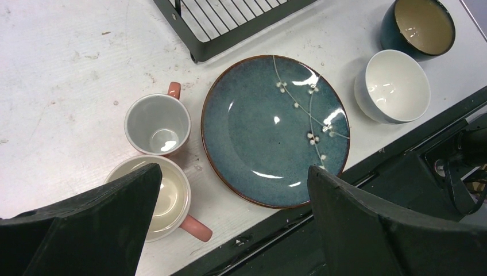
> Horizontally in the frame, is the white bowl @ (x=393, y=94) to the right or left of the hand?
right
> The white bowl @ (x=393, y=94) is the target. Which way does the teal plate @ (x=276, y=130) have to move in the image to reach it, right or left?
right
